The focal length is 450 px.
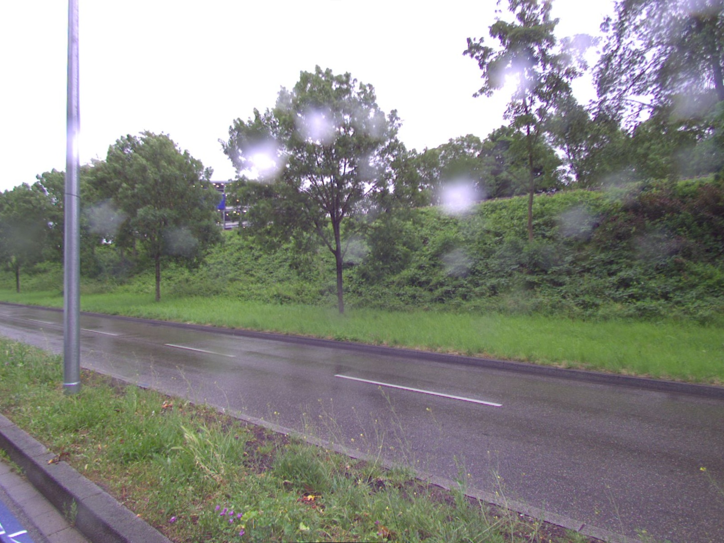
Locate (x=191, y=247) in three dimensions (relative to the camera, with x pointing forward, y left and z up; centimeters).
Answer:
(2436, 937, 130)

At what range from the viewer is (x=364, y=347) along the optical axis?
11.4 meters

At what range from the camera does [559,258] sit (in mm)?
19041

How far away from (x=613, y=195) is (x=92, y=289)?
3918 centimetres

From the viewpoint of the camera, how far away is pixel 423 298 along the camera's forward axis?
1965 cm

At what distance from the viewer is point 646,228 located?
18225 millimetres

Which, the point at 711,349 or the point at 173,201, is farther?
the point at 173,201

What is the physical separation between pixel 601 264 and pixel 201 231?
20870mm

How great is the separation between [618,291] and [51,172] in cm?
3981

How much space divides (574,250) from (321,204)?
11.3 metres

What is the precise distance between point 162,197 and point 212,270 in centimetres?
685

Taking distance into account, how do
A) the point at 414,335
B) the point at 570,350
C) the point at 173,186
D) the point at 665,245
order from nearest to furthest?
the point at 570,350 < the point at 414,335 < the point at 665,245 < the point at 173,186

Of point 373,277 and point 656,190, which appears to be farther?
point 656,190

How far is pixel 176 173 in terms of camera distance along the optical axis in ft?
82.0

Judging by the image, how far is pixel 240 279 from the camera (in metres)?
30.2

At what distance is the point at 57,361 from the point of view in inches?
290

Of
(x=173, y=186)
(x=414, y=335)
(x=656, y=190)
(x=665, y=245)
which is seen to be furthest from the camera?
(x=173, y=186)

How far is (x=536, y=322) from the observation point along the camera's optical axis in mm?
14433

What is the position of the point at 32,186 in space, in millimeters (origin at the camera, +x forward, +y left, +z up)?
(35995, 27270, 6848)

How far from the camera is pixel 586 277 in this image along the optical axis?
58.1 feet

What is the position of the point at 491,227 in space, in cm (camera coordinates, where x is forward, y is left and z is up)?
(2307, -646, 215)

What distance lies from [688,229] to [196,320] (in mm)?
18743

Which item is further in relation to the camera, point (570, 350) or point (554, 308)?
point (554, 308)
